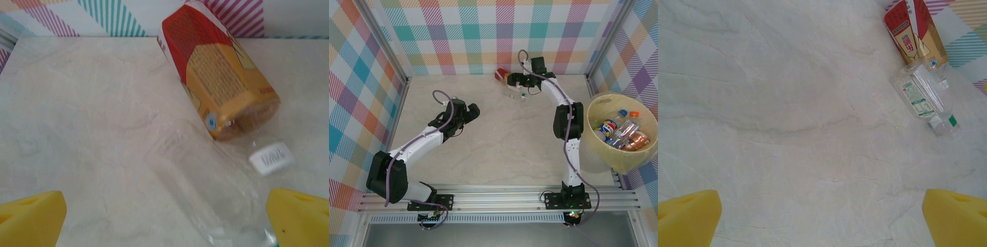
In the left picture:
the white cap at (270,157) estimated length ... 0.029 metres
the white cap at (270,157) span across ... 0.019 metres
depth to the white cap at (270,157) ... 0.151 metres
